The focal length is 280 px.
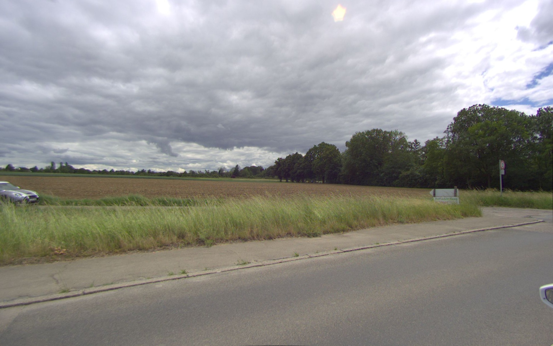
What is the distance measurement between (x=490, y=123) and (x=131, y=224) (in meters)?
94.6

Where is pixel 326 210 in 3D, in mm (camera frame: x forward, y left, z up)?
(9152, -1545, -1098)

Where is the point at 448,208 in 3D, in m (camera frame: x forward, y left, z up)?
(12.27, -7.32, -1.38)

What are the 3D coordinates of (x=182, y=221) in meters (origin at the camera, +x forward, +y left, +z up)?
(6.70, 2.27, -1.06)

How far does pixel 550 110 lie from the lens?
75929 mm

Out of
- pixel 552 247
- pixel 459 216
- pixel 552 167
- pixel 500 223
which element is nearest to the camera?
pixel 552 247

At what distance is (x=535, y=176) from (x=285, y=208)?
94.1 m

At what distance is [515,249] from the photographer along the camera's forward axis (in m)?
6.26

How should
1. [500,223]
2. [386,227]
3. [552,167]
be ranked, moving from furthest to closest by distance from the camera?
[552,167]
[500,223]
[386,227]

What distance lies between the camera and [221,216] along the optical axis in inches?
296

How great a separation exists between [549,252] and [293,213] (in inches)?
234

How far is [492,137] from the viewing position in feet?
244

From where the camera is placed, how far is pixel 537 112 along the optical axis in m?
75.7

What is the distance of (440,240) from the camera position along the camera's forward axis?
281 inches

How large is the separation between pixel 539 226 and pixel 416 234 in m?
5.32

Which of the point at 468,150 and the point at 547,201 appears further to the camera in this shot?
the point at 468,150

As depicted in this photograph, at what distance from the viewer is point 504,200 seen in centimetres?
1878

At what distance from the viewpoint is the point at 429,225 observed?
921 cm

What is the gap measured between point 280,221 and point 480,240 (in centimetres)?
514

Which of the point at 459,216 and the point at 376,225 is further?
the point at 459,216

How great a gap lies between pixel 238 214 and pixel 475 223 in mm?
8284

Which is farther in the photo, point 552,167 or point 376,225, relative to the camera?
point 552,167

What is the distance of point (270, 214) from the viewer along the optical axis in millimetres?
8079
